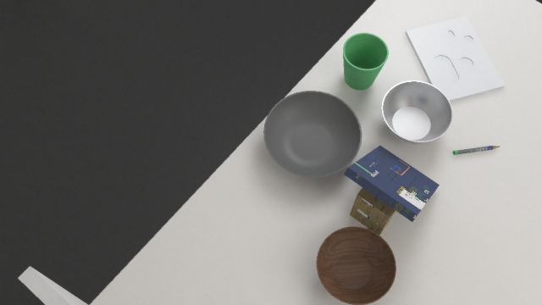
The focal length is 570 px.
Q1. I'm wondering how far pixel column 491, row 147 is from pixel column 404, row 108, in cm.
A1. 18 cm.

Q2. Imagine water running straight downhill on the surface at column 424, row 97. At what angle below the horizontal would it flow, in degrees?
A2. 57 degrees.

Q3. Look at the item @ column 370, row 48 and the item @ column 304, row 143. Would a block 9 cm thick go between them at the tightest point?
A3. No.

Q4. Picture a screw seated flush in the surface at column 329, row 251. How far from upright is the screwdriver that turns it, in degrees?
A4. 49 degrees.

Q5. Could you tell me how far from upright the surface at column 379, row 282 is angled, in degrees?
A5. 43 degrees.

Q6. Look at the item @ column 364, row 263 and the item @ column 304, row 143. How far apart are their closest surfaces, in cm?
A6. 10 cm.

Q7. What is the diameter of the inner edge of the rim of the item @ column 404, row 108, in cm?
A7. 13 cm.

